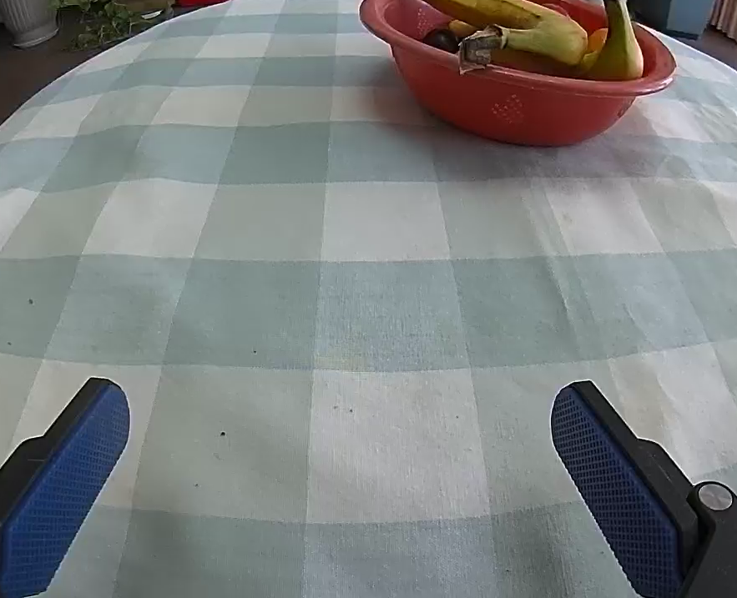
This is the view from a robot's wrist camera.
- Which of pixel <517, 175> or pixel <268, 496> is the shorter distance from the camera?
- Pixel <268, 496>
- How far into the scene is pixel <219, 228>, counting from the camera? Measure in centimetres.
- 21.8 centimeters
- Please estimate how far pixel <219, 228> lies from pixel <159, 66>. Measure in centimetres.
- 20.2 centimeters
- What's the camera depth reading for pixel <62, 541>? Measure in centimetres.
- 7.3 centimeters
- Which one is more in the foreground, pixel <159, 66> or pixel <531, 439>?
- Pixel <531, 439>
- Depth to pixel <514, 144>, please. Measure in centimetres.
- 26.8 centimeters
